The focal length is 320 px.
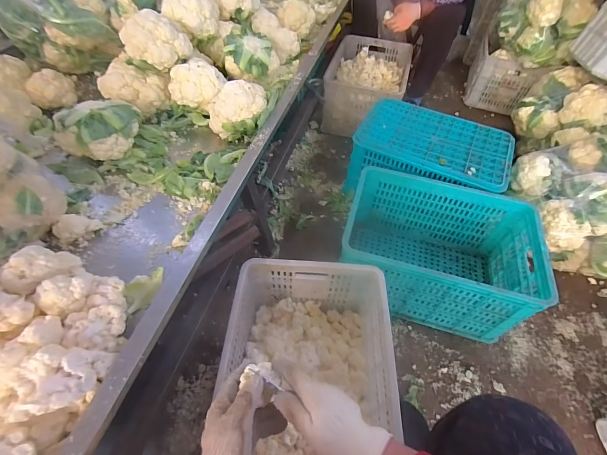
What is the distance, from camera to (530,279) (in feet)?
2.780

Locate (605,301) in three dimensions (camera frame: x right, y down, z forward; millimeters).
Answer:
(981, 240, 1036)

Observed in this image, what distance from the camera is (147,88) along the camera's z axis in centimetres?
90.9

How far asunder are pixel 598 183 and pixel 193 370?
1.317 meters

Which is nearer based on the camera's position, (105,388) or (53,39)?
(105,388)

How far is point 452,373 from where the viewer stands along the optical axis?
2.927ft

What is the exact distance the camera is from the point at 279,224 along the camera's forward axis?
1188 mm

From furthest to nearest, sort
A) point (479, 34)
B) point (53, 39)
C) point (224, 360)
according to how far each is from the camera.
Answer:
point (479, 34), point (53, 39), point (224, 360)

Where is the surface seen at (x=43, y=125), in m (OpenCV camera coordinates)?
(-0.775, -0.304, 0.950)

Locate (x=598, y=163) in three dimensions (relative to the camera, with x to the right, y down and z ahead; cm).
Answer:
(96.5, -20.9, 104.3)

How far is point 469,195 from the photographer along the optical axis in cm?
98.0

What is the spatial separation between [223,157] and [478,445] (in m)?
0.750

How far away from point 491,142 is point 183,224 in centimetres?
102.7

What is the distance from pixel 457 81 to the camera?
6.846ft

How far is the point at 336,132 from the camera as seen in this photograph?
5.068 ft

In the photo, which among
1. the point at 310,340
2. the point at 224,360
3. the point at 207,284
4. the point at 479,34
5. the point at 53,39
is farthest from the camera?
the point at 479,34

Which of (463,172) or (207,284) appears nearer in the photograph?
(207,284)

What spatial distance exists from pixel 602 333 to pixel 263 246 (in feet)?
3.547

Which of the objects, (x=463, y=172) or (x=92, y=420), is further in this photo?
(x=463, y=172)

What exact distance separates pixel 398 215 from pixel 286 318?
525mm

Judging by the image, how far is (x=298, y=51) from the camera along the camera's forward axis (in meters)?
1.124

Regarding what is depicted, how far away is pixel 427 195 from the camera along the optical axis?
3.359 feet

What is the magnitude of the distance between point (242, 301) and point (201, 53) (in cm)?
84.5
